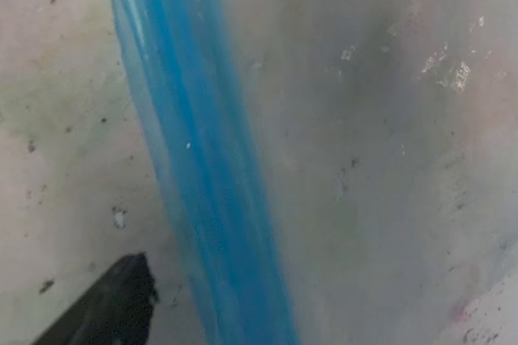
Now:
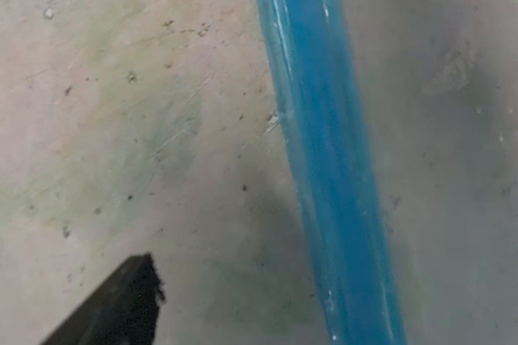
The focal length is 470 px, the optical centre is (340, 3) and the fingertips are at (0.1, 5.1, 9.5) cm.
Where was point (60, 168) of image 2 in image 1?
[34, 79]
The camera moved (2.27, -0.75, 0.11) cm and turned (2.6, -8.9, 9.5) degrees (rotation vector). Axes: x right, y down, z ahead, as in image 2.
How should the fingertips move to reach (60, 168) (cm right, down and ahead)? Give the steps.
Match in image 1: (34, 79)
Lens distortion: small
Corrected for the turn = (34, 79) rotated by (-2.6, 8.9, -9.5) degrees = (143, 134)
Parallax in x = 143 − 60 = 83 px
Pixels from centre = 143 − 340 = -197 px
Depth = (focal length × move right − pixels from centre × move ahead) ÷ parallax = (470 × 2.27 − (-197) × 0.11) ÷ 83 = (1066.9 − (-21.67)) ÷ 83 = 1088.57 ÷ 83 = 13.1 cm
Right of the camera ≈ -7.8 cm
Down from the camera ≈ 4.3 cm
Offset = (right, down, depth) − fingertips = (-7.8, 4.3, 13.1) − (0.1, 5.1, 9.5) = (-7.9, -0.8, 3.6) cm
Between the fingers? no
